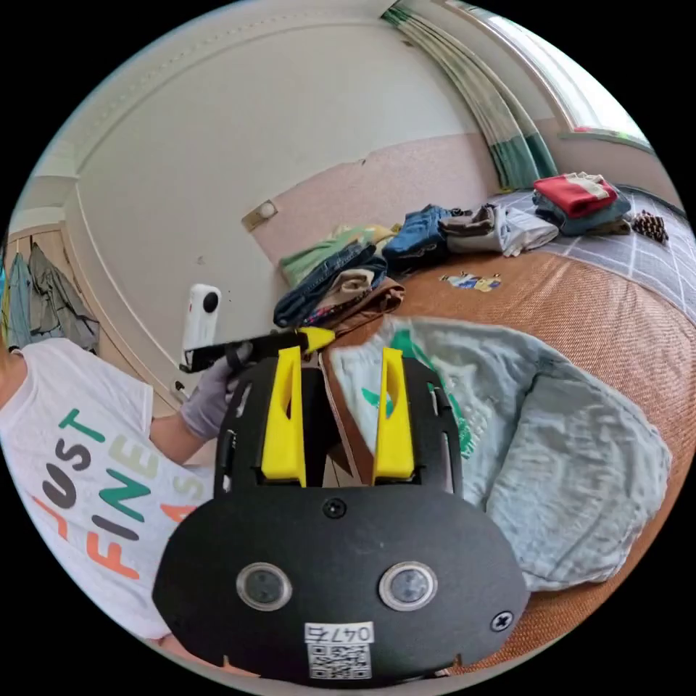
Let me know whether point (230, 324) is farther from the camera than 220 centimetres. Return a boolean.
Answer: False
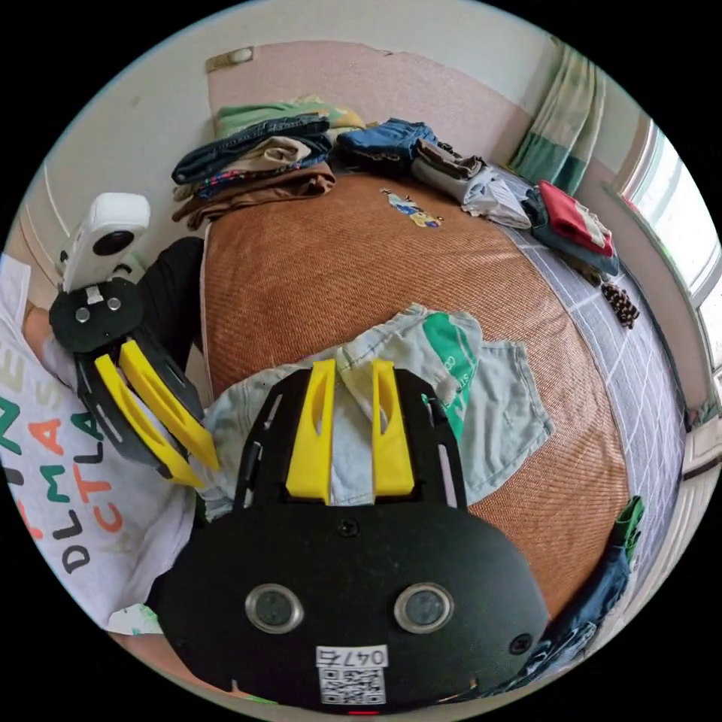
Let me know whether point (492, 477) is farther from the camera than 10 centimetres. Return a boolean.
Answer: True
